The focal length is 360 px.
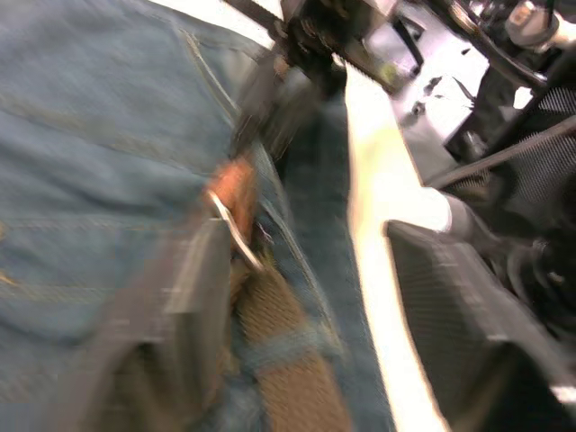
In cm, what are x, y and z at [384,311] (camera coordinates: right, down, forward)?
(6.2, 6.0, 22.4)

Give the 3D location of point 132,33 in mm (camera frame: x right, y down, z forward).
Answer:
(-127, -151, 290)

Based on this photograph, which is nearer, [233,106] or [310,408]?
[310,408]

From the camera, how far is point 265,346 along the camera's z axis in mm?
169

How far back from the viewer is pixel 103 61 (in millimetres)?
264

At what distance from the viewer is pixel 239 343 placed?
17.0 cm

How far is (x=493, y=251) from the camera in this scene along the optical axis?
38.5 cm

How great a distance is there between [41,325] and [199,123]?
0.156 m

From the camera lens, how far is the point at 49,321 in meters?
0.162

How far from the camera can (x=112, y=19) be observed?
0.290 meters

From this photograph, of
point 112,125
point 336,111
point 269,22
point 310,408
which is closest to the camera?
point 310,408

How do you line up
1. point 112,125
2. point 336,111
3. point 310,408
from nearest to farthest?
1. point 310,408
2. point 112,125
3. point 336,111

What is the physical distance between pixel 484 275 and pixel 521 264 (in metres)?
0.326

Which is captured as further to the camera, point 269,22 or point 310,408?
point 269,22

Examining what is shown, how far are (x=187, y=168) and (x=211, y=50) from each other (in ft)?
0.422

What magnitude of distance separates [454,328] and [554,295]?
298 millimetres

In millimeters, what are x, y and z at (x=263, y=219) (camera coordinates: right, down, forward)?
(-13, 2, 202)

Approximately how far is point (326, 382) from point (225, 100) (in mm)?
208

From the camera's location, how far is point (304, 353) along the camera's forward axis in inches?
6.73

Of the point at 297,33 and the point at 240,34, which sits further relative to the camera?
the point at 240,34

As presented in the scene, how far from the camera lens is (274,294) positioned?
0.598ft

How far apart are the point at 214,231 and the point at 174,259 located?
13mm

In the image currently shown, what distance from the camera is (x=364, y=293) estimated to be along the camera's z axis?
22.1 centimetres
